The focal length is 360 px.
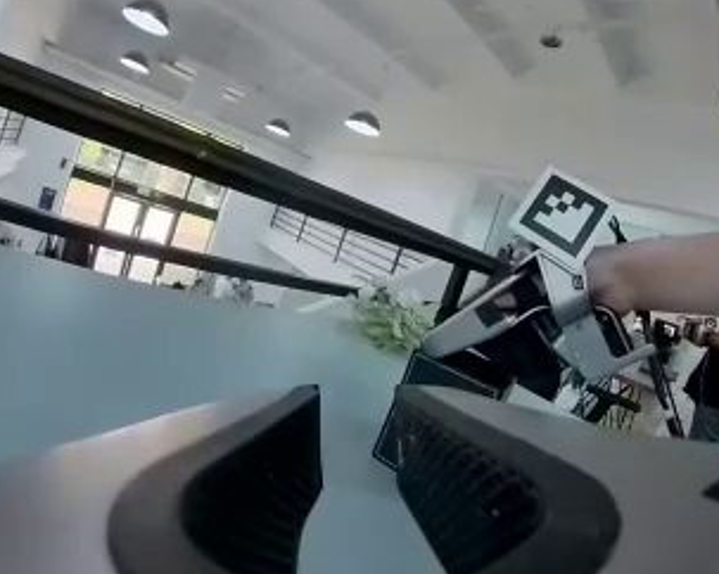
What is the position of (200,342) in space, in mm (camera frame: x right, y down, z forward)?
(-210, 79, 463)

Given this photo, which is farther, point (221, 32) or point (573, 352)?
point (221, 32)

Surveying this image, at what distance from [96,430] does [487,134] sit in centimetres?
589.7

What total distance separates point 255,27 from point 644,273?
240.45 inches

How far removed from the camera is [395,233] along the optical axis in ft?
3.16

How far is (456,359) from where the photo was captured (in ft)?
1.10

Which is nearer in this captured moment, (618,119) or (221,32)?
(618,119)

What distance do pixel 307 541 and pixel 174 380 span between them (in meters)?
0.22

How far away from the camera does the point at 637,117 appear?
3.68 meters

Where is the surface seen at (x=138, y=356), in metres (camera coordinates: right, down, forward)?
(-0.243, 0.085, 0.370)

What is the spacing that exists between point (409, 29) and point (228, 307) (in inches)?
206.57

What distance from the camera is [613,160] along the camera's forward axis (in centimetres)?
398.2

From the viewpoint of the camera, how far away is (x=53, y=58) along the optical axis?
4395 mm

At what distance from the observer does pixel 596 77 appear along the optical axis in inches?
144.39

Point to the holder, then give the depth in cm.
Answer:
(425, 373), 32.8 cm

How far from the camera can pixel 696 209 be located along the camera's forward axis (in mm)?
3401

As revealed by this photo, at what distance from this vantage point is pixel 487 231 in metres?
6.07

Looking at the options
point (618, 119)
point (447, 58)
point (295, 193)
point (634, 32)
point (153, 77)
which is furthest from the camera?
point (153, 77)
